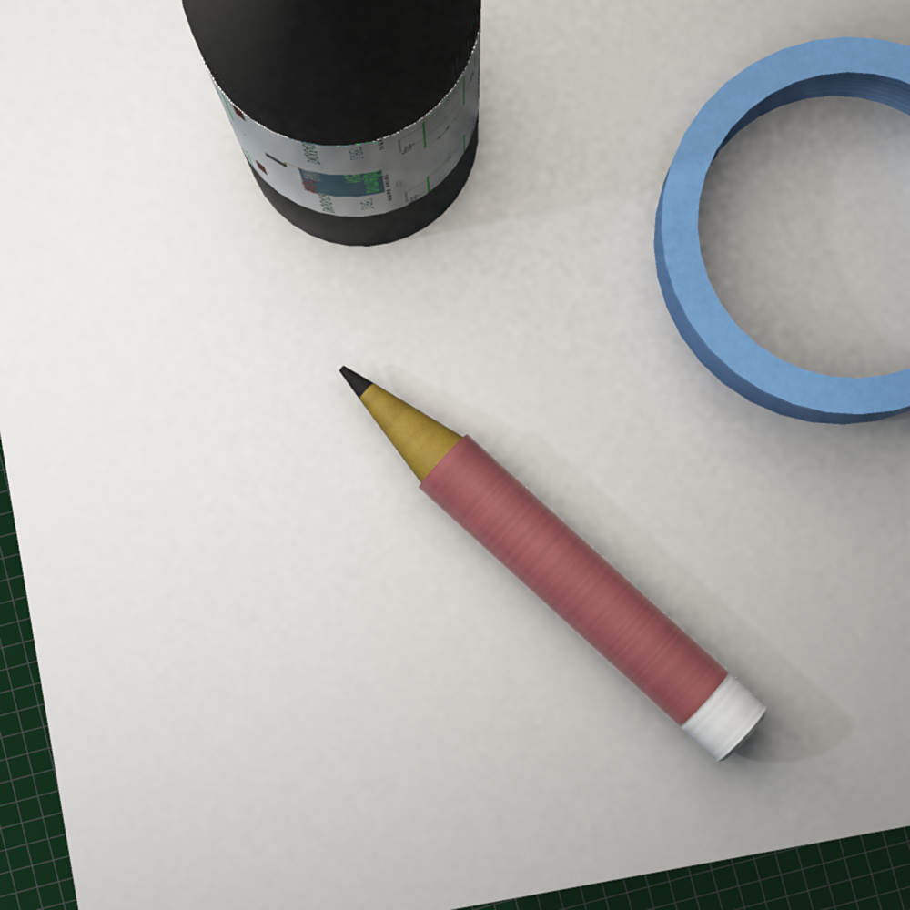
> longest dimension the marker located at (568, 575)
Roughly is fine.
5 inches
